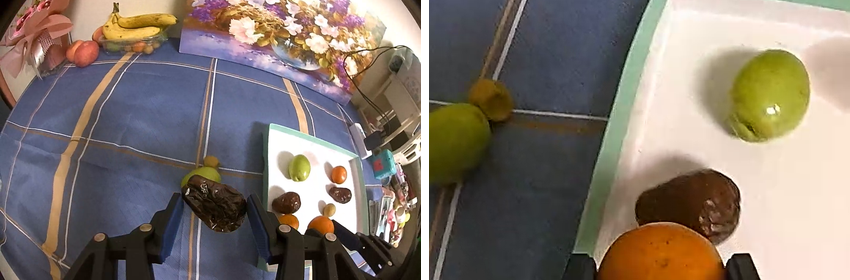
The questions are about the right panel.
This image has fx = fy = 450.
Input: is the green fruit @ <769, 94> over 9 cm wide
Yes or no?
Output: No.
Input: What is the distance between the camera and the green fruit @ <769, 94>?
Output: About 0.195 m.
